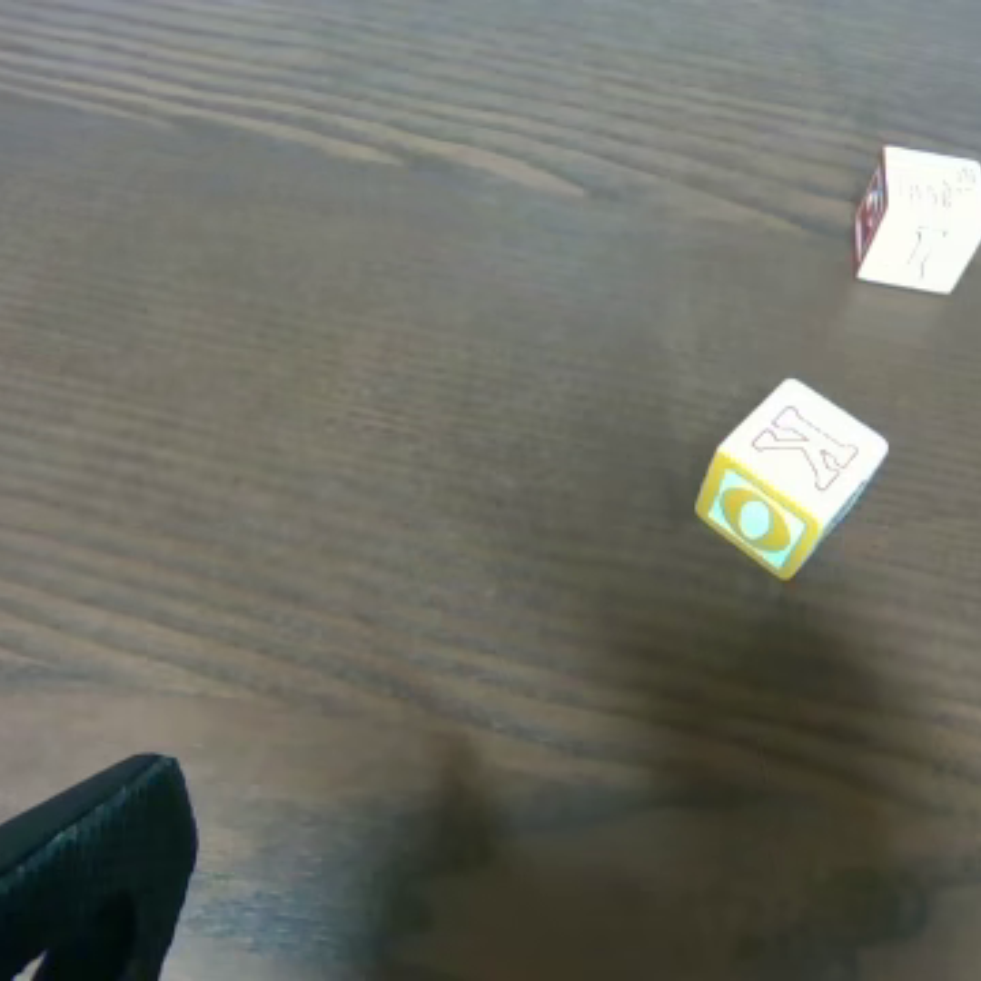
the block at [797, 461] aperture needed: 3.1 cm
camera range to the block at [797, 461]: 20.1 cm
